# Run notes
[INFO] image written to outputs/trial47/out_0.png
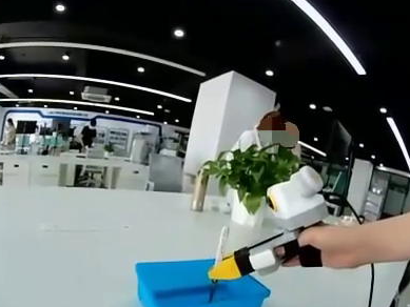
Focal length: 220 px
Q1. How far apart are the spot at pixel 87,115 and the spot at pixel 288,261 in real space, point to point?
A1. 5.54 m

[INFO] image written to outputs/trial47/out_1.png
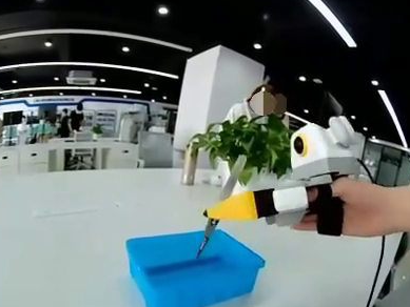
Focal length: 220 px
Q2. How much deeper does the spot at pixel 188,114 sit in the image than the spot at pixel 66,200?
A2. 2.99 m

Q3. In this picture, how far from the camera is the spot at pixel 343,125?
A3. 0.22 m

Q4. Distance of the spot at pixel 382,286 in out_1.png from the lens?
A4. 0.28 m

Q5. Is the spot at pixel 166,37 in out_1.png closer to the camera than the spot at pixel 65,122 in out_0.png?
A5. yes

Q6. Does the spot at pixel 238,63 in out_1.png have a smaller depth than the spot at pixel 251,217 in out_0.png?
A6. no

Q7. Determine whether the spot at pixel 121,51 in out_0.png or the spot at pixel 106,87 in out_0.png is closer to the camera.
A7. the spot at pixel 121,51 in out_0.png

